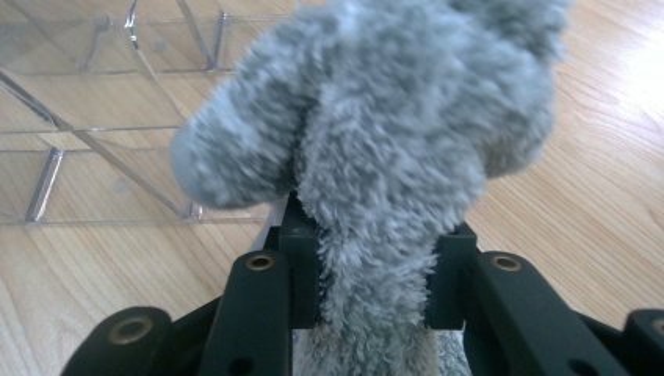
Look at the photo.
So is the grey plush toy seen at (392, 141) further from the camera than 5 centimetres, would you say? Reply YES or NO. YES
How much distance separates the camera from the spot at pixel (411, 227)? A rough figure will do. ~7 centimetres
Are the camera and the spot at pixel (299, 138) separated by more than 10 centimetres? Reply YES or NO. NO
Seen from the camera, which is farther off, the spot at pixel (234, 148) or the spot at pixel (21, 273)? the spot at pixel (21, 273)
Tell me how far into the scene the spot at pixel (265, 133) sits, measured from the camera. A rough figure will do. ~8 centimetres
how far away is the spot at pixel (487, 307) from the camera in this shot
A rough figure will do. ~6 centimetres
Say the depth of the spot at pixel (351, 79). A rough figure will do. ~7 centimetres
